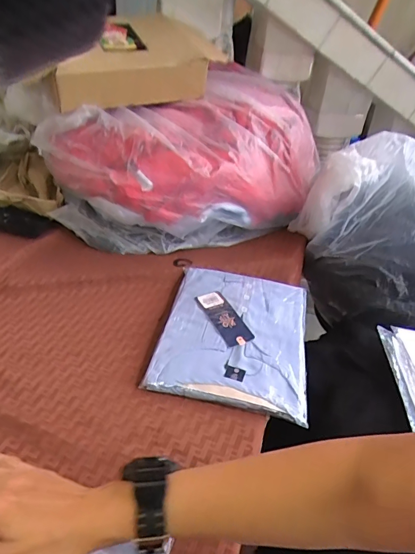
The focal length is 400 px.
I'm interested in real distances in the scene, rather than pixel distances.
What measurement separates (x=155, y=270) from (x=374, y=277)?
1.333 ft

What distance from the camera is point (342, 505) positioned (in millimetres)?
294

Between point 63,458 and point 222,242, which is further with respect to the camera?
point 222,242

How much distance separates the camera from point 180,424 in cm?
50.0

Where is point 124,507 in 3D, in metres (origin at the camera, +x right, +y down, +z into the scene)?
(-0.064, 0.178, 0.310)

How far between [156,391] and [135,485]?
0.686 feet

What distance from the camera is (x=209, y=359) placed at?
21.78 inches

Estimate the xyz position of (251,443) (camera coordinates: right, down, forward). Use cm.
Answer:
(5.4, 20.2, 48.4)

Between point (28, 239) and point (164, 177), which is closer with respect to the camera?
point (164, 177)

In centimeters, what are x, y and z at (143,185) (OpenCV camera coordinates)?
(-10.3, -14.7, 64.7)

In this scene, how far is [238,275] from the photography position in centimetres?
70.2

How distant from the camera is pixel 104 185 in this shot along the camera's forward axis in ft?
2.12

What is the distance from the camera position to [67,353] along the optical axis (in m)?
0.57

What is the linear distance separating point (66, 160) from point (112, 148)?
9.3cm

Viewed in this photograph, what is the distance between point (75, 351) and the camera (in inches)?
22.60

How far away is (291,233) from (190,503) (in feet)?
2.01

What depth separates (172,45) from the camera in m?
0.76

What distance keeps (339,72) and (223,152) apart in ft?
1.56

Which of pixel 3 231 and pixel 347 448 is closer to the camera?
pixel 347 448

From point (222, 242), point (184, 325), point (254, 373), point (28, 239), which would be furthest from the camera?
point (222, 242)

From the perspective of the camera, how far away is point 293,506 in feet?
0.99

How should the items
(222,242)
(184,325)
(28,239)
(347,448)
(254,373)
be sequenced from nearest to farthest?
(347,448)
(254,373)
(184,325)
(28,239)
(222,242)

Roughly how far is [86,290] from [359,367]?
45.0cm
